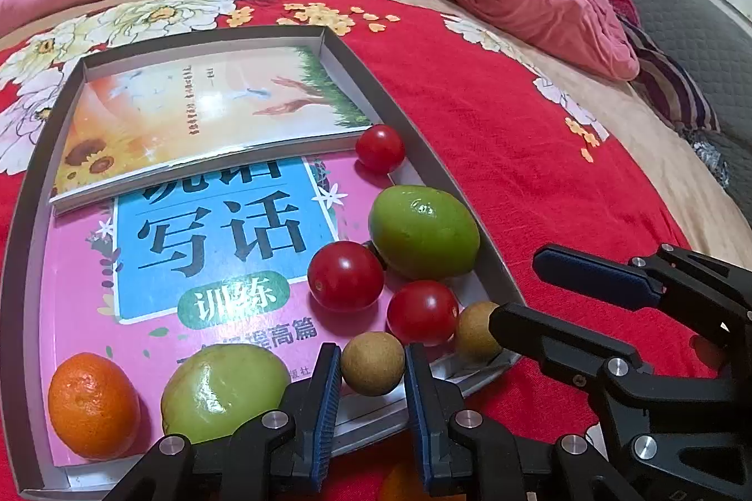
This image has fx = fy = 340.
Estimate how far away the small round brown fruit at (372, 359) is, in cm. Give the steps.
Real size ≈ 2.2 cm
Edge pixels: (372, 332), (372, 396)
Size in pixels = 396 - 332 = 64 px
Depth = focal length × real size / size in pixels = 340 × 2.2 / 64 = 11.7 cm
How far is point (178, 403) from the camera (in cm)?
8.3
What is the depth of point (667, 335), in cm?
20.1
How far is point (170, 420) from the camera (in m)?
0.082
